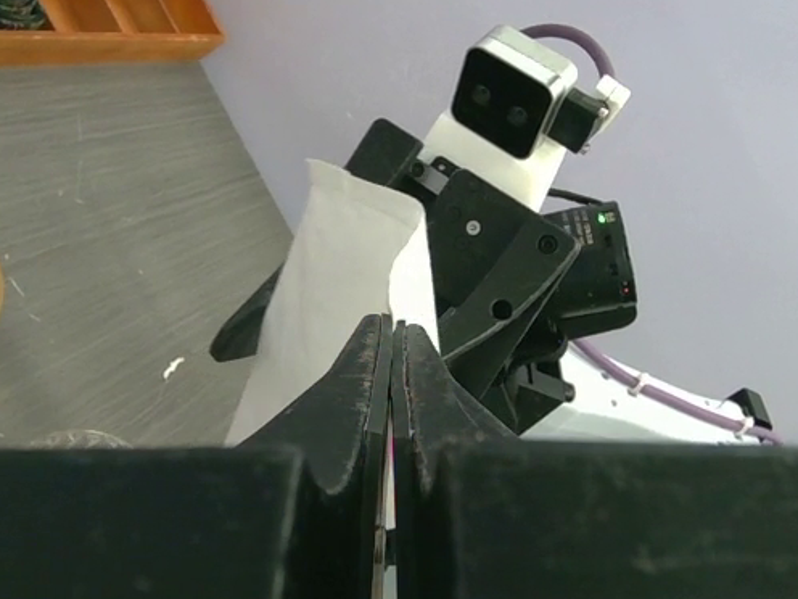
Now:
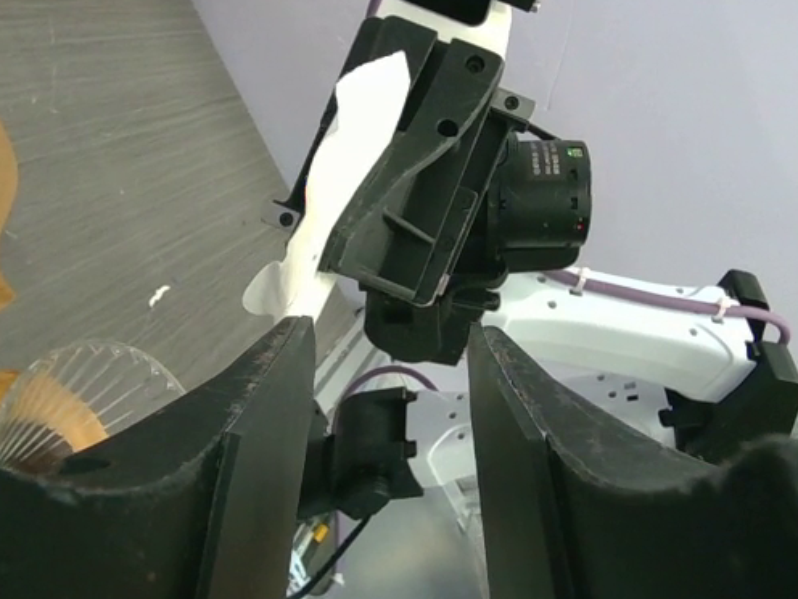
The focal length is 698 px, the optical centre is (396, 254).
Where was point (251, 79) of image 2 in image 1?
[269, 156]
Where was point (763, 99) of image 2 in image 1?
[757, 161]
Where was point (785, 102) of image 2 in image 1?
[779, 163]
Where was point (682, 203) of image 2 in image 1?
[685, 264]
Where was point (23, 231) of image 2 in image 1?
[46, 313]
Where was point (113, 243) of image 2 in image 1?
[130, 320]
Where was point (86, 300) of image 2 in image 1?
[103, 375]
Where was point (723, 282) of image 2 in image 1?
moved
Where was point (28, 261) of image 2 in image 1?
[49, 341]
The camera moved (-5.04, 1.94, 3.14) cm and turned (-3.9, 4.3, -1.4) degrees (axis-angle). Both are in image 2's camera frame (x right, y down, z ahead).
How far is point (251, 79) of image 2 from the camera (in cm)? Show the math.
Match in image 1: (269, 156)
Lens distortion: small
With the camera's turn undone = (269, 156) rotated by (3.9, -4.3, 1.4) degrees = (215, 101)
Parallax in x = 215 − 251 = -36 px
Pixels from centre = 215 − 396 = -181 px
Depth = (focal length × move right − pixels from centre × move ahead) ÷ parallax = (698 × (-5.04) − (-181) × 3.14) ÷ (-36) = (-3517.92 − (-568.34)) ÷ (-36) = -2949.58 ÷ (-36) = 81.9 cm
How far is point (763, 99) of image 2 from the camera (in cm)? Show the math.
Match in image 1: (757, 161)
Lens distortion: small
With the camera's turn undone = (757, 161) rotated by (3.9, -4.3, 1.4) degrees = (699, 124)
Parallax in x = 699 − 763 = -64 px
Pixels from centre = 699 − 396 = 303 px
Depth = (focal length × move right − pixels from centre × move ahead) ÷ parallax = (698 × (-5.04) − 303 × 3.14) ÷ (-64) = (-3517.92 − 951.42) ÷ (-64) = -4469.34 ÷ (-64) = 69.8 cm
